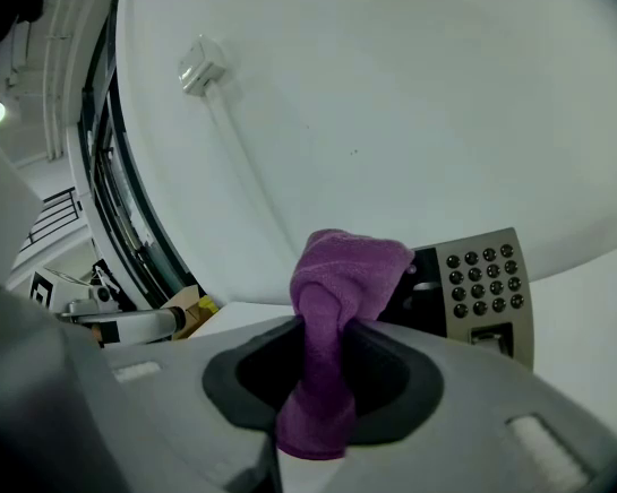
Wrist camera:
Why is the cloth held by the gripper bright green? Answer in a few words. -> It's purple, not green.
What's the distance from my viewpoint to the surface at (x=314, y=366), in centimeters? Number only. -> 8.9
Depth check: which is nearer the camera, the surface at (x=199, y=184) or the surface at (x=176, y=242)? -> surface at (x=199, y=184)
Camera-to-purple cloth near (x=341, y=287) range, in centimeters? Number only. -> 9.8
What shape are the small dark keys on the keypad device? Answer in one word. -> Round
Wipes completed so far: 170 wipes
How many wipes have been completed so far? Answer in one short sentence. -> 170 wipes have been completed so far.
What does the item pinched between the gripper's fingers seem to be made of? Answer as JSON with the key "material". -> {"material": "fabric"}
